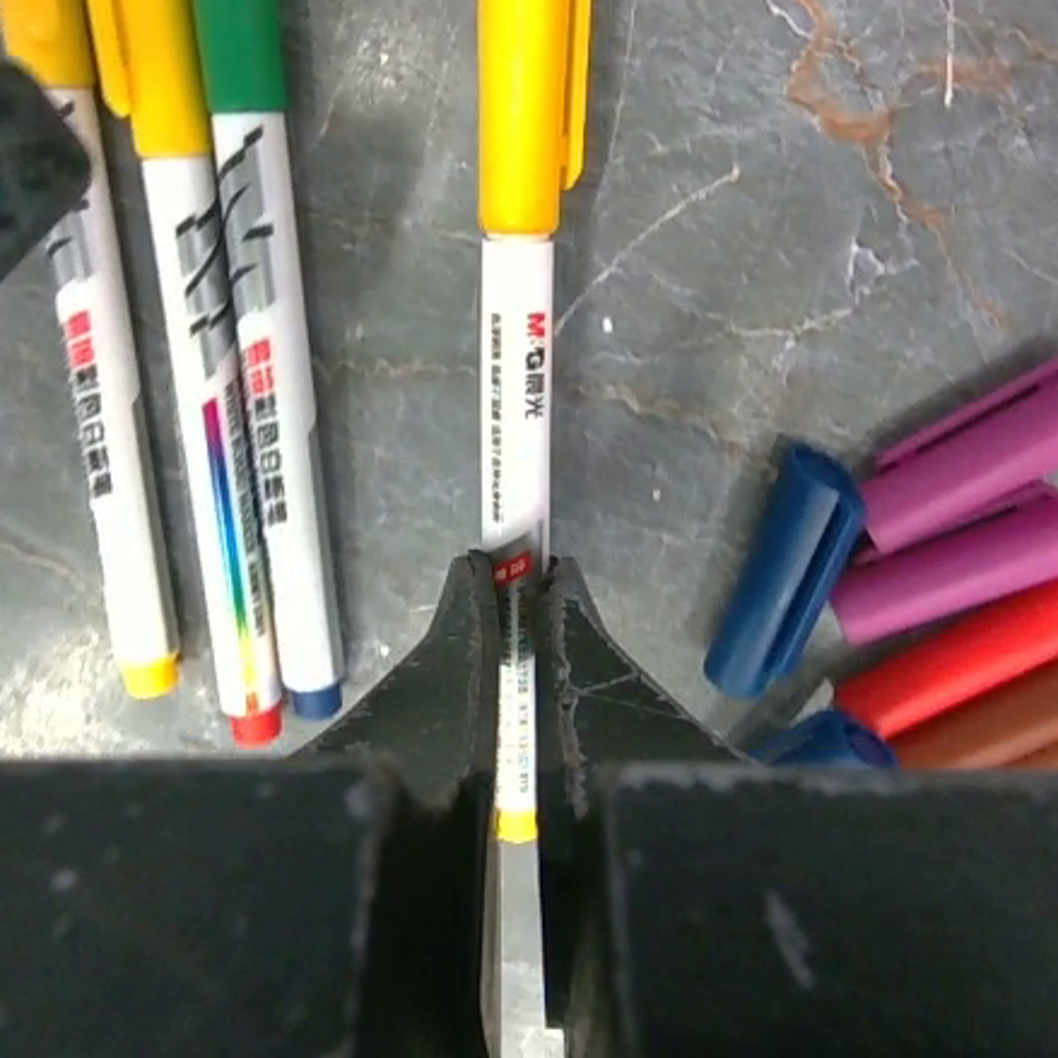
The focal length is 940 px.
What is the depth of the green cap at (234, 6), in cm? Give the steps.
Real span ≈ 1.1 cm
Opposite edges: (196, 10), (277, 3)
Apparent span = sqrt((277 - 196)^2 + (10 - 3)^2) = 81 px
Depth = focal length * real span / apparent span = 940 * 1.1 / 81 = 12.8 cm
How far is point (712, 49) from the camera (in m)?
0.132
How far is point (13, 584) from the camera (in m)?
0.170
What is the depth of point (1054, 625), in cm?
14.5
